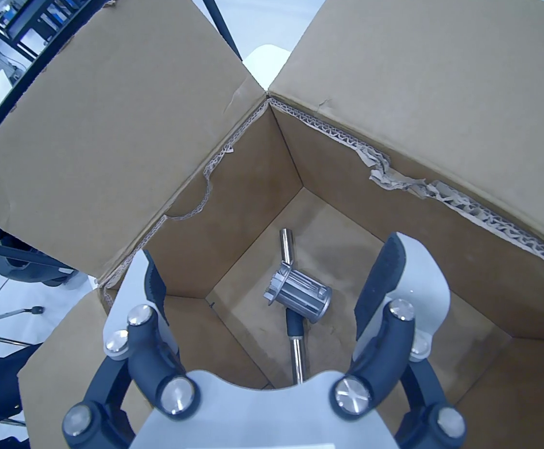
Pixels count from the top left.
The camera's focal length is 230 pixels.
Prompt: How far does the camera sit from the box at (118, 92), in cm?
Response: 17.0

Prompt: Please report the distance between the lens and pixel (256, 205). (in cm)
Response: 28.9

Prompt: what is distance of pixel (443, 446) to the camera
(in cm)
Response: 5.9

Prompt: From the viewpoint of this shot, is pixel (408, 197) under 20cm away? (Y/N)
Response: Y.

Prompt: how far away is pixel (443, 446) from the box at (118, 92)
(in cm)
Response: 25.5

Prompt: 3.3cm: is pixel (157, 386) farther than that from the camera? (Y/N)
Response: Y.

